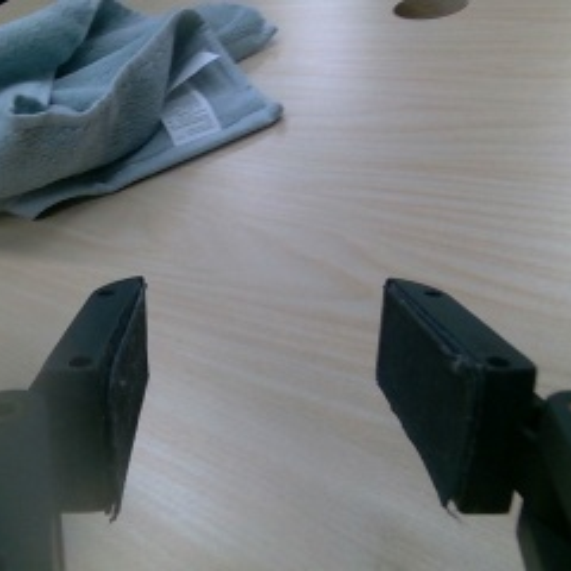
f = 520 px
I'm curious, is the small white tag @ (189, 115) narrower than 5.7 cm? True or false?
true
In camera terms, the target is the towel @ (20, 120): what left/right, up/down and forward/back move should the small white tag @ (189, 115) make to get there? Report lengths in cm.
8 to the left / 2 down / 6 back
